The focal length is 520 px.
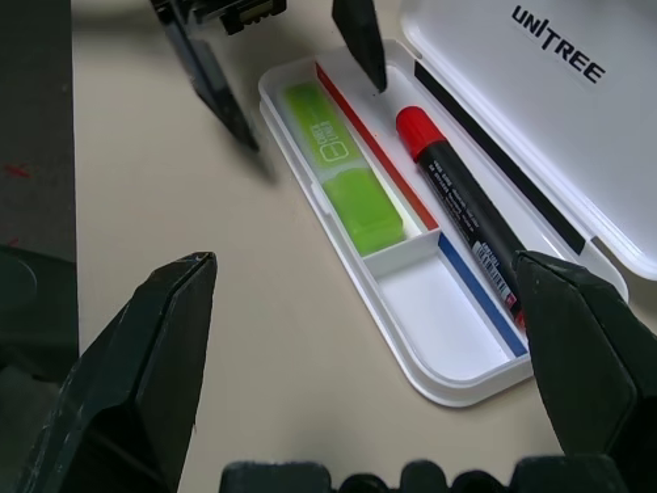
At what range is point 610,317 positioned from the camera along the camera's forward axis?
88 mm

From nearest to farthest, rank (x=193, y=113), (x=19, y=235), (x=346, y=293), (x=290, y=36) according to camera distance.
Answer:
(x=346, y=293) → (x=193, y=113) → (x=290, y=36) → (x=19, y=235)

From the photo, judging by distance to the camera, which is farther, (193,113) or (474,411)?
(193,113)

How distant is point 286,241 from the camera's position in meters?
0.225

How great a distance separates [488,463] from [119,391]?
132 millimetres

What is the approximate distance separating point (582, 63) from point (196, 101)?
193 millimetres

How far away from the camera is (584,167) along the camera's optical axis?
20.0 cm

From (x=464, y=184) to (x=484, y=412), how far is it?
0.298ft

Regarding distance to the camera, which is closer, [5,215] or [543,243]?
[543,243]

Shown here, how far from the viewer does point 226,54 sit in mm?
311

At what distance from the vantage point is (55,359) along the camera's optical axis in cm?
39.0

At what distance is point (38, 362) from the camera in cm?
38.5

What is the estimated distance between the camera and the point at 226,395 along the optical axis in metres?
0.185

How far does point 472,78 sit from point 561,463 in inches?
8.56

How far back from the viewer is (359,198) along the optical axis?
0.218 metres

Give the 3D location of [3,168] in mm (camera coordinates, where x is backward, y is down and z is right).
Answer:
(-1372, -210, -875)

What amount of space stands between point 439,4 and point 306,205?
0.123 meters

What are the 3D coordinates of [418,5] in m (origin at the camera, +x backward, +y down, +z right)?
(-0.270, -0.127, 0.048)

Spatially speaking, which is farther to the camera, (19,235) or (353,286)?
(19,235)

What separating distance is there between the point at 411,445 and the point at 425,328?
0.137ft

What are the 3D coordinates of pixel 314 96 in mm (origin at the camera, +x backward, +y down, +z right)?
(-261, -76, -7)

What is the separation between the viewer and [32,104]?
153.2 centimetres

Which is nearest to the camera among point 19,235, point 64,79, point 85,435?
point 85,435
